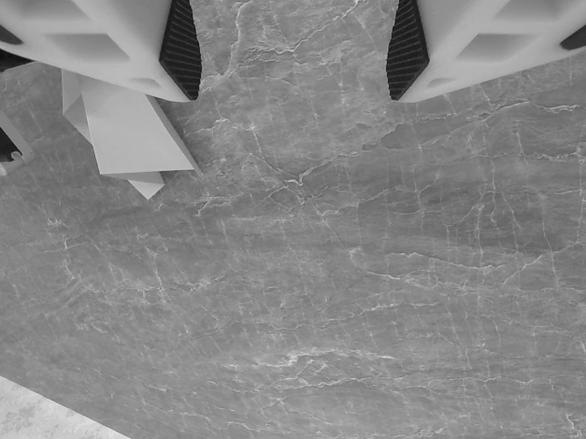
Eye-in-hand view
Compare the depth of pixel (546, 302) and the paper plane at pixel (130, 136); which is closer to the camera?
Pixel (546, 302).
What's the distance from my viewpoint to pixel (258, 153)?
~0.280 metres.
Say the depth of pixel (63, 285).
~0.469 metres.
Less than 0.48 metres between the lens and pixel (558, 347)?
Yes.
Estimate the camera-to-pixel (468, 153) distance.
~0.222 metres.
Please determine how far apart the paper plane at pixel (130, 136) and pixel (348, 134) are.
~0.169 metres.
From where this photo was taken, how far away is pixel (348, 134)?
~0.247 metres.
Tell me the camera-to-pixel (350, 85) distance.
~0.235 metres.
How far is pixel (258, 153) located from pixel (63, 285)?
~0.353 metres.
